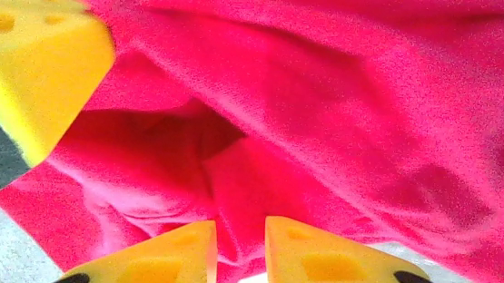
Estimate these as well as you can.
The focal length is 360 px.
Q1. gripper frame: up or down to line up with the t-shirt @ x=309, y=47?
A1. up

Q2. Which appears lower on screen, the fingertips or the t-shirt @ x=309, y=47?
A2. the fingertips

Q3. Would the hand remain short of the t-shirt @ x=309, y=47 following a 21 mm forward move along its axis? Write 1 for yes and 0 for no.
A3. 1

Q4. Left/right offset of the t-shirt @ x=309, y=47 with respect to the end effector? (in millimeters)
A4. 20 mm right

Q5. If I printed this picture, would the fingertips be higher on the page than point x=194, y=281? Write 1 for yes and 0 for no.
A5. 1

